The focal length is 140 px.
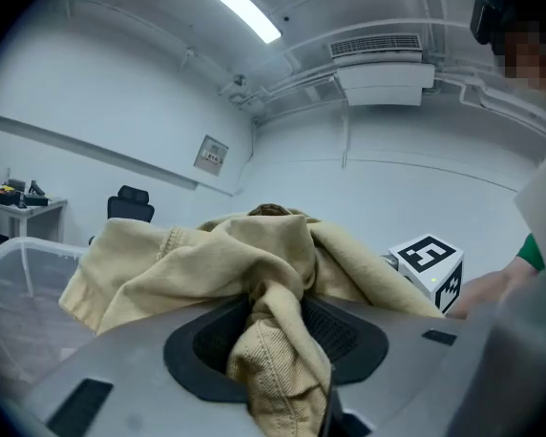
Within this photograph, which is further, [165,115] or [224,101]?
[224,101]

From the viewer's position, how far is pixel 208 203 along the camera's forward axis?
7.791 ft

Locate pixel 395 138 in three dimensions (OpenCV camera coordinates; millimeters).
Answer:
(1395, -932, 1241)

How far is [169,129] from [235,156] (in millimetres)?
1179

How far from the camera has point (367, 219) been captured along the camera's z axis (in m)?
1.319

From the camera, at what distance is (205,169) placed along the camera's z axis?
2.178m

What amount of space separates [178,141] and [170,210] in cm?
103.8

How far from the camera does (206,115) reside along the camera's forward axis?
193.5 cm

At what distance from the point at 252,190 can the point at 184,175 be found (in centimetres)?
110.3

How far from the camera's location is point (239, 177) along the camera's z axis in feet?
8.746

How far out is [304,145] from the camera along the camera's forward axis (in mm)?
1961

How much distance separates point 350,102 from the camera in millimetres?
1383

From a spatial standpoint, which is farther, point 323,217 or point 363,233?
point 323,217

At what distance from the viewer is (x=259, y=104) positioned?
7.124ft

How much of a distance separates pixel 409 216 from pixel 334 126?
58.25 inches

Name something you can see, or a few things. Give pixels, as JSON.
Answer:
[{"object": "tan garment", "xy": [273, 363]}]

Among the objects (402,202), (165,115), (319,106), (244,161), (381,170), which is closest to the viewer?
(402,202)

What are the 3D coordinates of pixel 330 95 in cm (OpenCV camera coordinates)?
(87.0, -189.0, 175.4)
